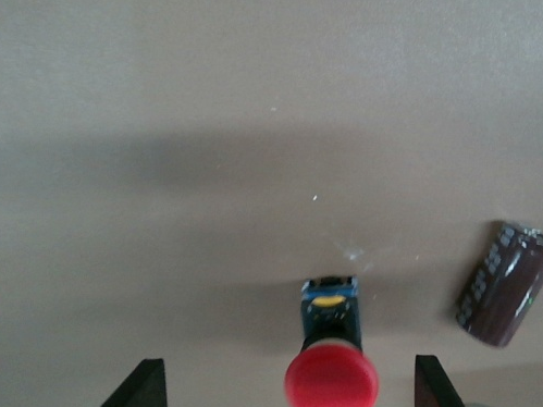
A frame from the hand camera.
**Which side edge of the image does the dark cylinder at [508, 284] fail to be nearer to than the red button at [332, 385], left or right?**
left

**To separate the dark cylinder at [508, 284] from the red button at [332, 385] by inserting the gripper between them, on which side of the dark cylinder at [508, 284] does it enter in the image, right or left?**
left

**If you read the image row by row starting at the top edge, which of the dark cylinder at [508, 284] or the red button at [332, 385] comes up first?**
the dark cylinder

